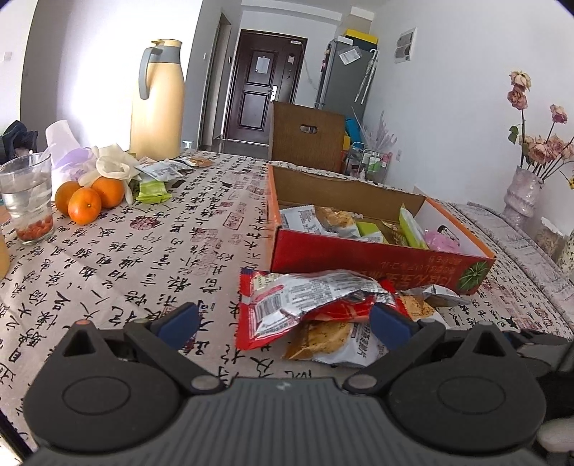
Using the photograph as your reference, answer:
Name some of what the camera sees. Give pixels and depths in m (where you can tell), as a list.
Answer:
- shallow red cardboard box (376,256): 0.273 m
- tall cream thermos (158,104): 0.524 m
- calligraphy-print cloth (150,258): 0.283 m
- crumpled red packet (305,304): 0.196 m
- glass (27,200)

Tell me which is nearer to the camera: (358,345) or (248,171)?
(358,345)

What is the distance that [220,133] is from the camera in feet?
14.30

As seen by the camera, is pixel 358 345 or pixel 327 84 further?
pixel 327 84

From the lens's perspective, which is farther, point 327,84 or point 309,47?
point 309,47

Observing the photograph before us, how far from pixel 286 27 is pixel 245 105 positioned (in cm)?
168.1

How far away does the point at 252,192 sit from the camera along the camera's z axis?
0.51m

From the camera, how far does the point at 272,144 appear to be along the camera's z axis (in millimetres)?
1192

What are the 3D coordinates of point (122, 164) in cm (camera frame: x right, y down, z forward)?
(-27.4, -12.5, 37.9)

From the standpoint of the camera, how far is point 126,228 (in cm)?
32.3

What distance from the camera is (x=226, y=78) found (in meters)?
3.79

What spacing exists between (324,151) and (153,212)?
1.08 m

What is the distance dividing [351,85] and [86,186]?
3.17 metres

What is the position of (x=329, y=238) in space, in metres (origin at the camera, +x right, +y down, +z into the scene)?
(0.042, 0.000, 0.257)

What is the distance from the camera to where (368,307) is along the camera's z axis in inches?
7.99

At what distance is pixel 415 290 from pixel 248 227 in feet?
0.80

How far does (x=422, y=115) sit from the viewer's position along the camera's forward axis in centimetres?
161.2

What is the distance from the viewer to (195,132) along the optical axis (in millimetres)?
3117
